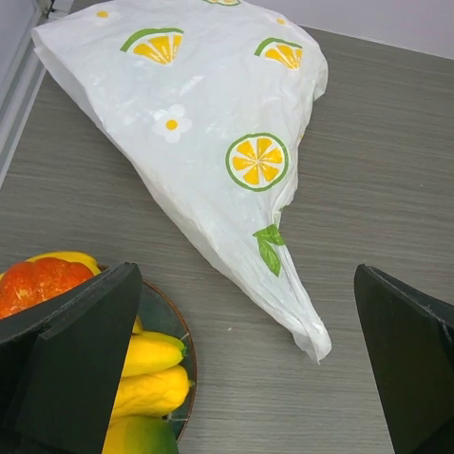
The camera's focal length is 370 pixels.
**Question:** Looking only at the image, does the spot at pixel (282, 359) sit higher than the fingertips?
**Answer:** No.

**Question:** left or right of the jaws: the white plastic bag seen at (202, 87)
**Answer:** Left.

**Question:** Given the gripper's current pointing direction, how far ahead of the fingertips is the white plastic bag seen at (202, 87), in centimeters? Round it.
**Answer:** About 28 centimeters.

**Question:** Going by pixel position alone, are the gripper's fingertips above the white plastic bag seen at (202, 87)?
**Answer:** No.

